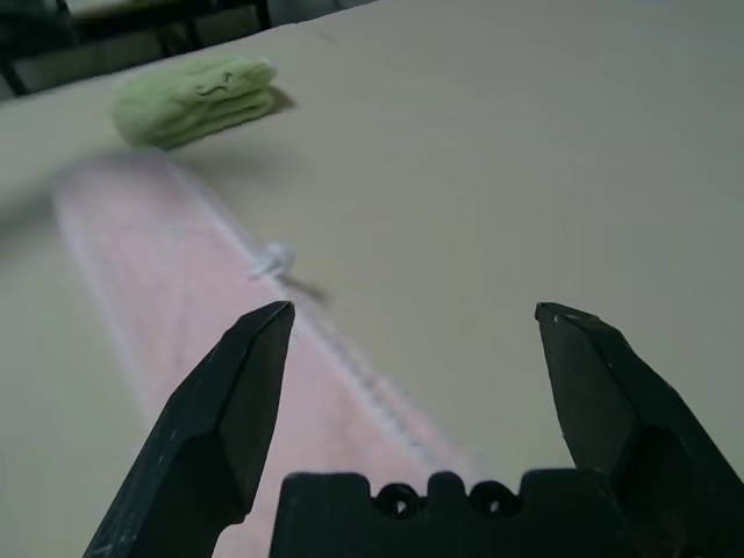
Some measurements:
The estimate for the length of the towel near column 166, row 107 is 175 mm.
